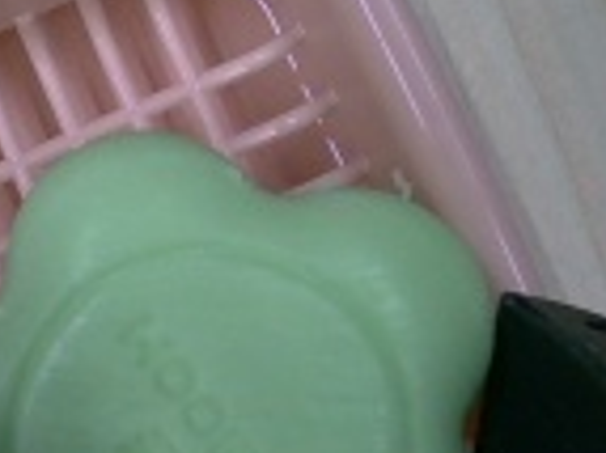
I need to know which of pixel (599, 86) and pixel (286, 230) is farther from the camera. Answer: pixel (599, 86)
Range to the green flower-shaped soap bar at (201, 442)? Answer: roughly 3.5 inches
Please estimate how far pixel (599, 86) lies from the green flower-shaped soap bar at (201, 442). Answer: roughly 3.7 inches
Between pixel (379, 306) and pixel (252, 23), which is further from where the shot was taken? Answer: pixel (252, 23)
